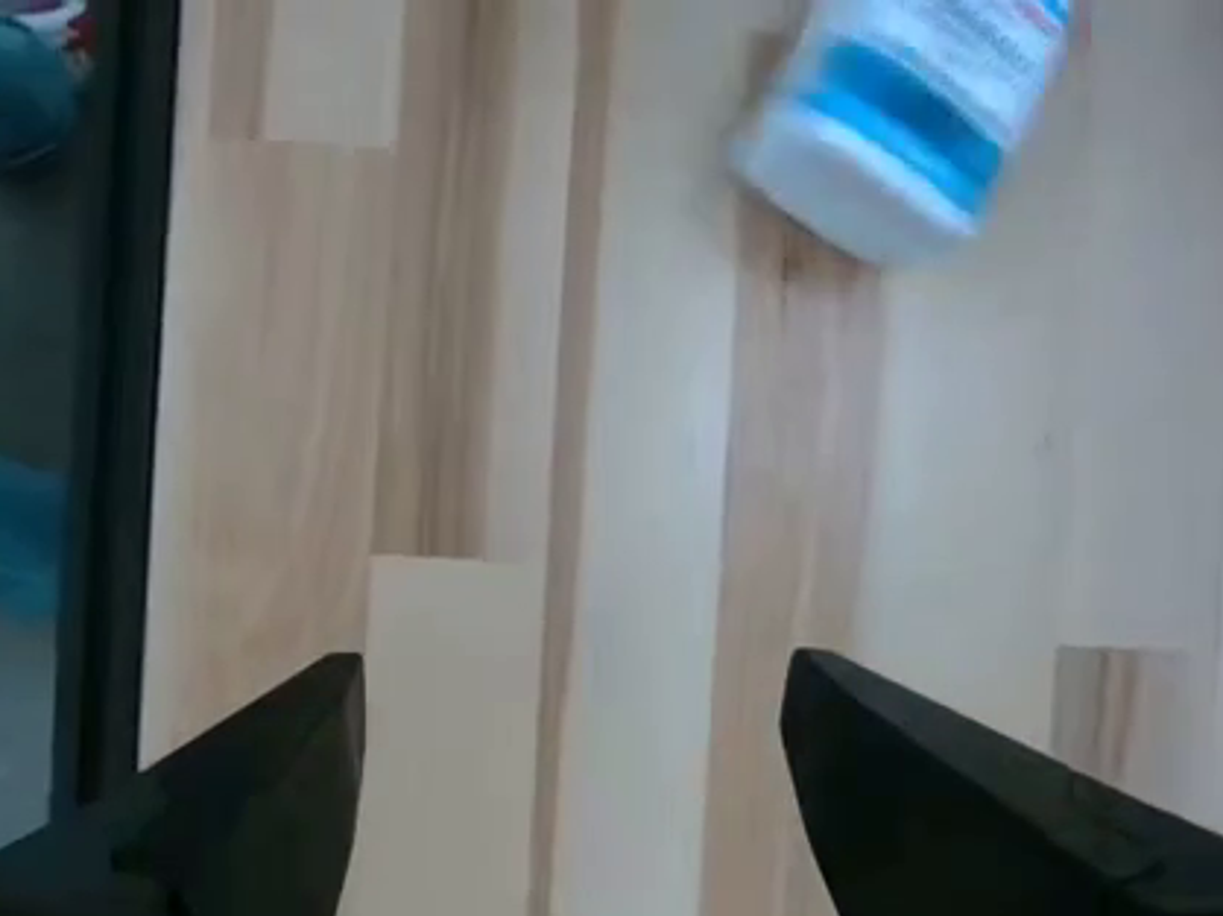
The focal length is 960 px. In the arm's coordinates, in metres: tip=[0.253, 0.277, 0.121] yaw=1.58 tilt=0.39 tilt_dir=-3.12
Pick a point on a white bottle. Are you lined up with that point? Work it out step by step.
White bottle: pixel (882, 136)
Spot straight below the gripper: (540, 623)
Gap right in the picture ≈ 0.070 m
Gap up in the picture ≈ 0.105 m
Picture right, in the arm's axes = (cos(yaw), sin(yaw)) = (cos(1.58), sin(1.58)) = (-0.009, 1.000)
Picture up, in the arm's axes = (-sin(yaw), cos(yaw)) = (-1.000, -0.009)
Move = gap right × picture right + gap up × picture up = 0.070 × (-0.009, 1.000) + 0.105 × (-1.000, -0.009) = (-0.106, 0.069) m
Goal = tip + move = (0.253, 0.277) + (-0.106, 0.069) = (0.147, 0.346) m
Distance to move = √((-0.106)² + 0.069²) = 0.126 m
Lined up (within 0.02 m)? 0.126 ≥ 0.02, so no
